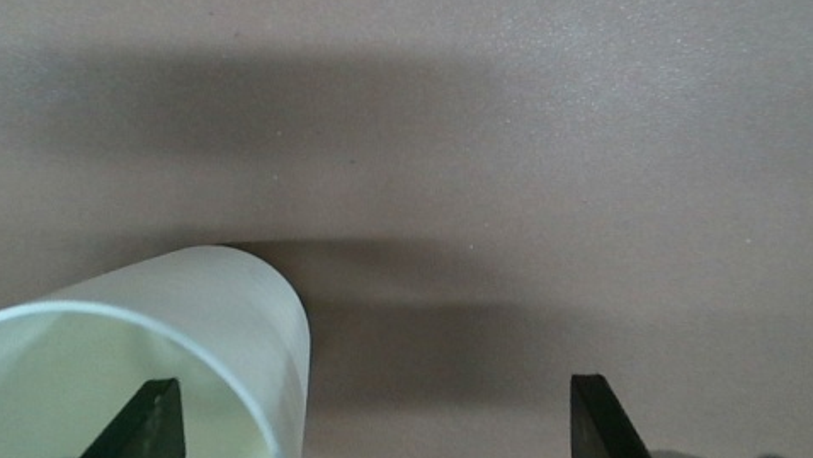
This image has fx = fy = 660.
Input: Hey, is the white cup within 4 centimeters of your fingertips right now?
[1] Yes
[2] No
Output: 2
